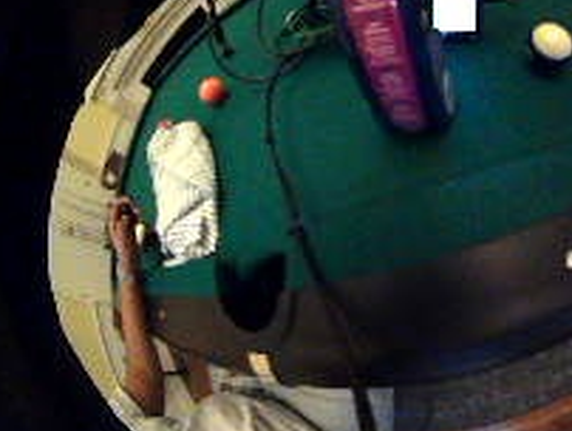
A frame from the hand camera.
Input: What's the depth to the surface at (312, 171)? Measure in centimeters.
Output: approx. 26 centimeters
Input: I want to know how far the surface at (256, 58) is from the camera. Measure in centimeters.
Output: approx. 41 centimeters
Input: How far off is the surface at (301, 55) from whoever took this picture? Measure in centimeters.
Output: approx. 32 centimeters
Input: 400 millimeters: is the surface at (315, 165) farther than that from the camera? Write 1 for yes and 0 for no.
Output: 0
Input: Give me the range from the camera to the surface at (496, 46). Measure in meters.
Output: approx. 0.12 meters
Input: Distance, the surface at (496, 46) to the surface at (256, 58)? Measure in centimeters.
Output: approx. 47 centimeters
